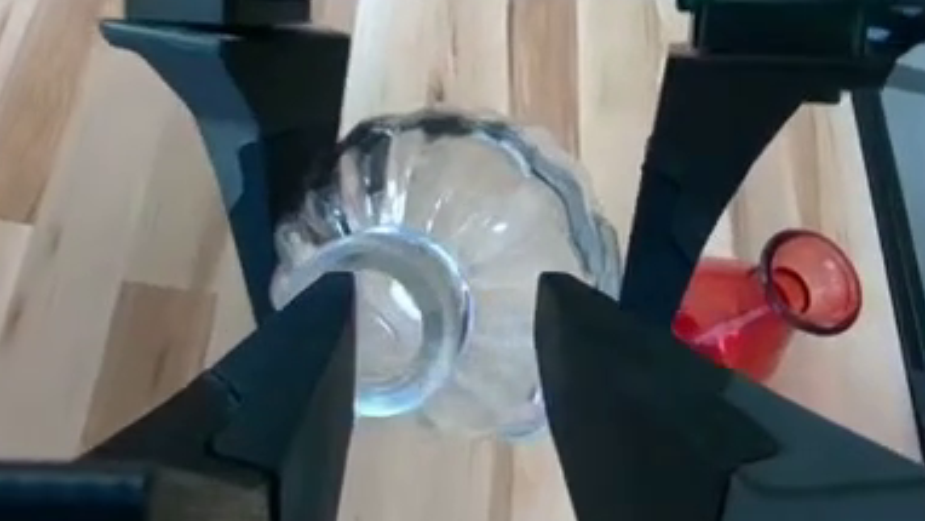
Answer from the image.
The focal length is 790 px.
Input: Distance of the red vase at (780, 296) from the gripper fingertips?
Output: roughly 25.9 cm
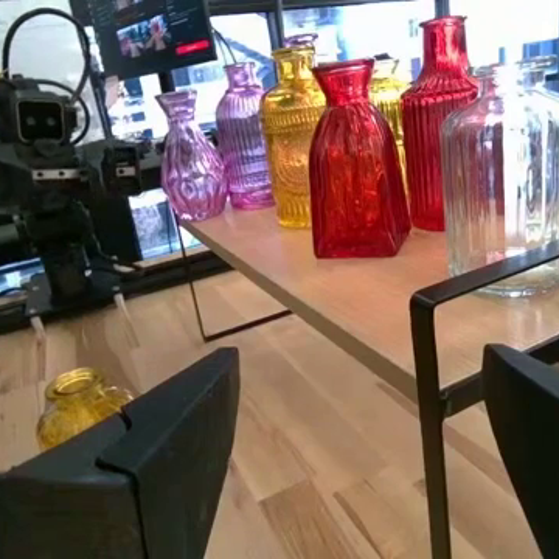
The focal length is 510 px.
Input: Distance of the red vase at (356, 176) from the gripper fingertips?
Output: roughly 19.8 cm
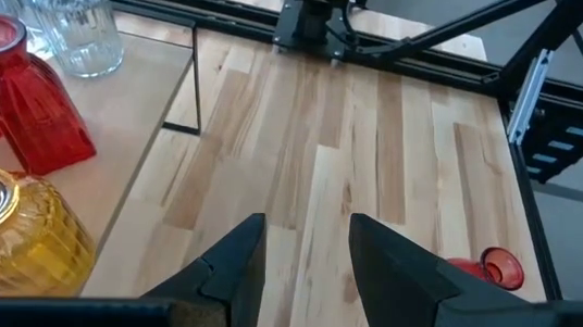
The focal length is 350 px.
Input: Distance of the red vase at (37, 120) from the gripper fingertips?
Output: roughly 23.3 cm
